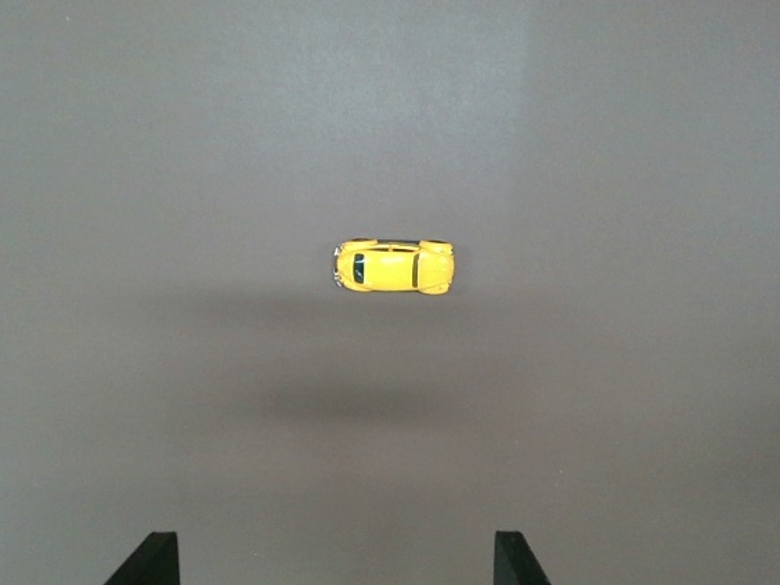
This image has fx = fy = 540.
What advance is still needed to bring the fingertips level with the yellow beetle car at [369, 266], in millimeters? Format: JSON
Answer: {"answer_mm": 313}
